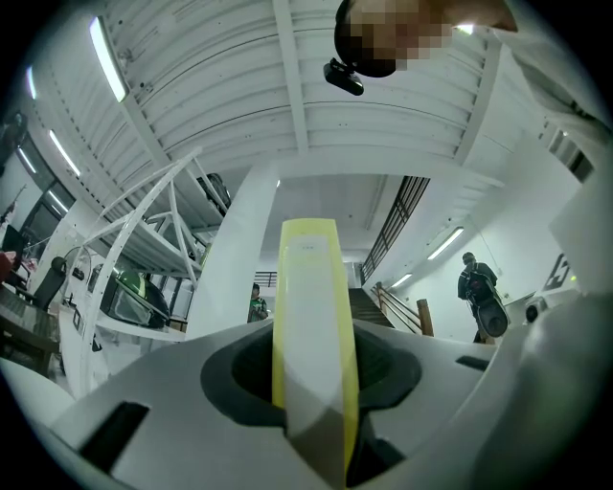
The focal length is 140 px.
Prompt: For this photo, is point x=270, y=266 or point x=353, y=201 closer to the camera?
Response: point x=353, y=201

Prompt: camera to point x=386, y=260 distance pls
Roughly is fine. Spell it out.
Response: twelve feet

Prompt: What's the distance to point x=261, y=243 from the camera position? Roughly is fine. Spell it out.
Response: three feet

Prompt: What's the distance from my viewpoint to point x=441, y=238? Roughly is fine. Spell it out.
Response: eight feet

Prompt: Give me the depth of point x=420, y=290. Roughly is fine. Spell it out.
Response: twelve feet

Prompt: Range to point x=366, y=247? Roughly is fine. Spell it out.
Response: twenty-three feet

